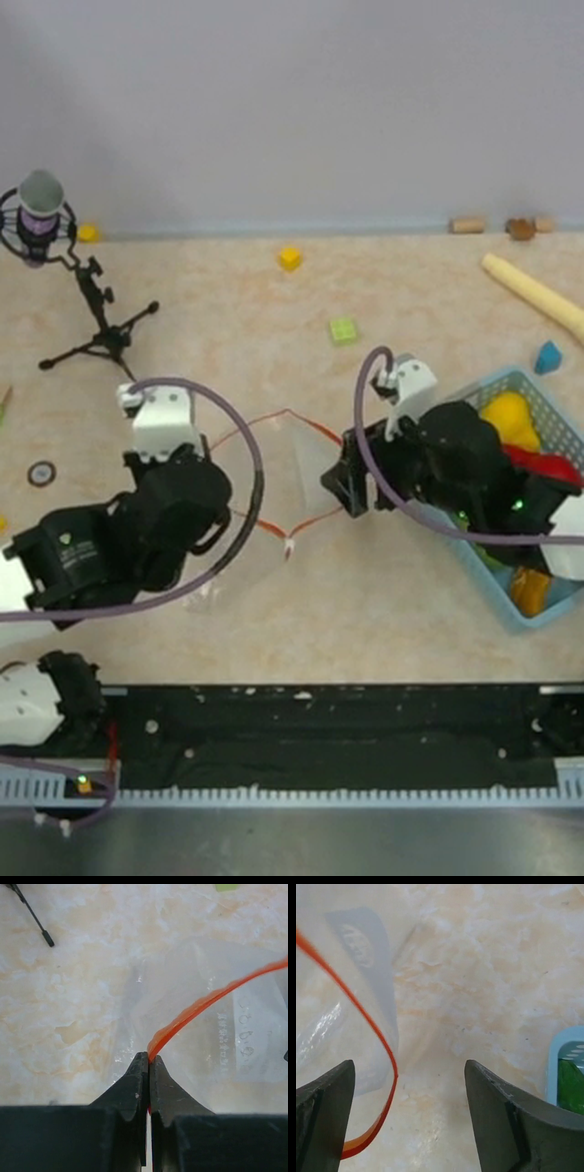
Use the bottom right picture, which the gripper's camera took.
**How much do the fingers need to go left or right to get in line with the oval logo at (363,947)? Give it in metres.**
0.066 metres left

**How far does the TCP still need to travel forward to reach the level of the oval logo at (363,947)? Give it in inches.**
about 8.8 inches

